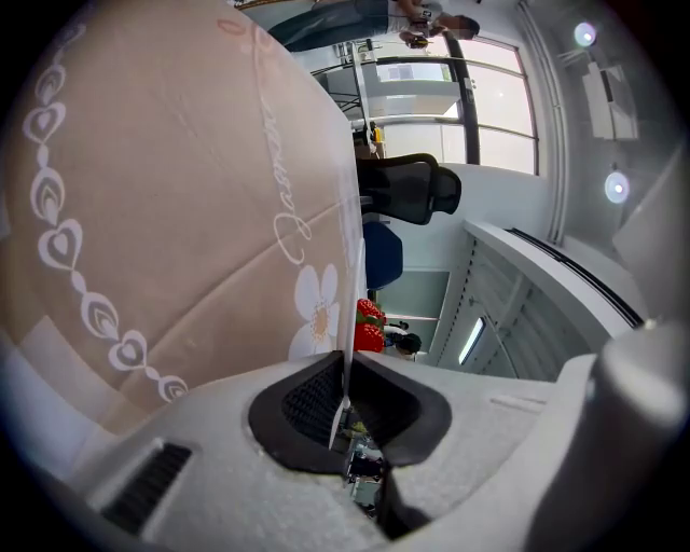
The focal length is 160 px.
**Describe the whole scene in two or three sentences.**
A fisheye view, turned on its side, shows a bright room with large windows and ceiling lights. A patterned covering in beige and white fills much of the left side, with a black office chair and a person beyond it. Part of a grey gripper with black fingertips is visible along the bottom.

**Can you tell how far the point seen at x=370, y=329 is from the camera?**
15.5 centimeters

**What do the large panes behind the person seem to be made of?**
Clear glass

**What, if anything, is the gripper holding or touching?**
The black fingertips seem to meet a thin, pale edge, but it isn't clear whether they are gripping it.

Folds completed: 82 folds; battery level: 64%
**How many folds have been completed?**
82 folds

